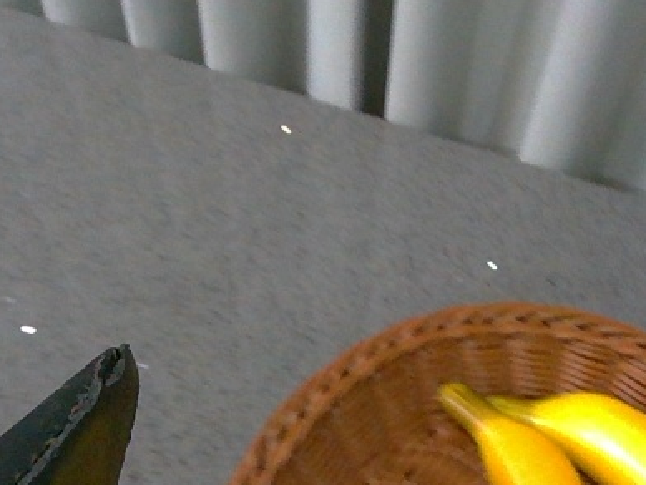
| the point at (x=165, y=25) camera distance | 23 in |
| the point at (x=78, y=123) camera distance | 21 in |
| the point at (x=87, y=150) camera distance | 20 in |
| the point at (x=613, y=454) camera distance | 12 in |
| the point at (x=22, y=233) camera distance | 17 in |
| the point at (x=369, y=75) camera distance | 21 in |
